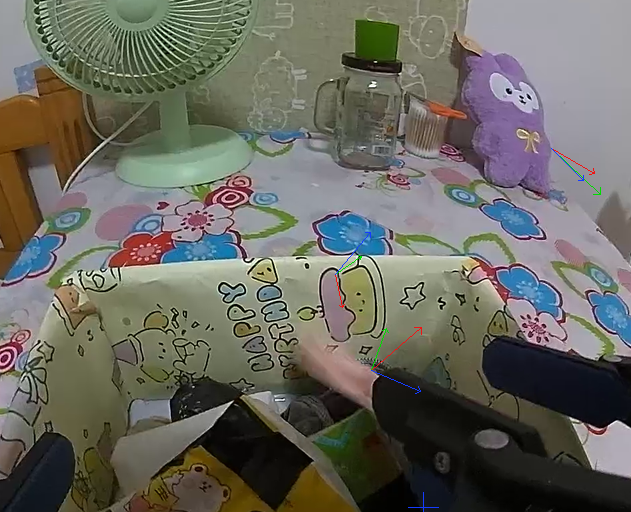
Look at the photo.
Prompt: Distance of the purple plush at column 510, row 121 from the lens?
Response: about 20.0 inches

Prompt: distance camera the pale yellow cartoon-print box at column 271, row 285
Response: about 6.9 inches

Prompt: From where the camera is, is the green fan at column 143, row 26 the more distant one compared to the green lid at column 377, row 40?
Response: no

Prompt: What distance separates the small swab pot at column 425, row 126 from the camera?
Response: about 21.6 inches

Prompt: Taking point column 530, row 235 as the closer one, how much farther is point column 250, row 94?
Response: about 5.6 inches

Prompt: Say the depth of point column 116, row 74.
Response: about 12.7 inches

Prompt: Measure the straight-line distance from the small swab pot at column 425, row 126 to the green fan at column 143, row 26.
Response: about 15.3 inches

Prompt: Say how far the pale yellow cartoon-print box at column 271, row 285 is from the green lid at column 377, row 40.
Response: about 14.8 inches

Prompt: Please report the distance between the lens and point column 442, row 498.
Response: about 2.8 inches

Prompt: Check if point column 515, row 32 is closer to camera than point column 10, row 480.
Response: no

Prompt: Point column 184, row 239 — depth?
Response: about 13.9 inches

